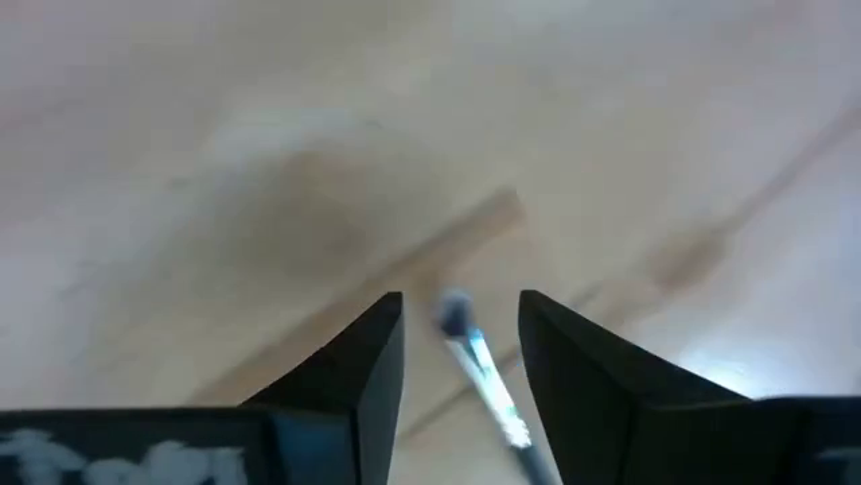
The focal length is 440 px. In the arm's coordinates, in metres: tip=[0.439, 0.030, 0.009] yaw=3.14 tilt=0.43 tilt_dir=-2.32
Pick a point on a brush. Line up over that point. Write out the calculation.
Brush: at (474, 363)
Where the gripper would land: (444, 299)
Gap right in the image ≈ 0.010 m
Gap up in the image ≈ -0.020 m
Image right, in the arm's axes = (cos(yaw), sin(yaw)) = (cos(3.14), sin(3.14)) = (-1.000, 0.002)
Image up, in the arm's axes = (-sin(yaw), cos(yaw)) = (-0.002, -1.000)
Move = gap right · image right + gap up · image up = 0.010 · (-1.000, 0.002) + (-0.020) · (-0.002, -1.000) = (-0.010, 0.020) m
Goal = tip + move = (0.439, 0.030) + (-0.010, 0.020) = (0.429, 0.050) m
Length of the move = √((-0.010)² + 0.020²) = 0.022 m
Lined up to begin with (within 0.02 m)? 0.022 ≥ 0.02, so no
